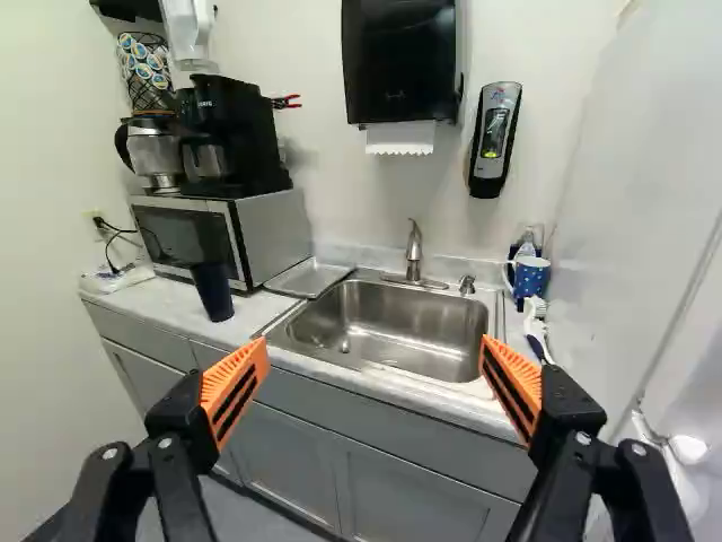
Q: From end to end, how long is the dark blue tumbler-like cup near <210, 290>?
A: about 16.8 cm
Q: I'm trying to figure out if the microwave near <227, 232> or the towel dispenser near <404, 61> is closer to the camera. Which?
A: the towel dispenser
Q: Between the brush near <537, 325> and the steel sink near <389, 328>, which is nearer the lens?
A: the brush
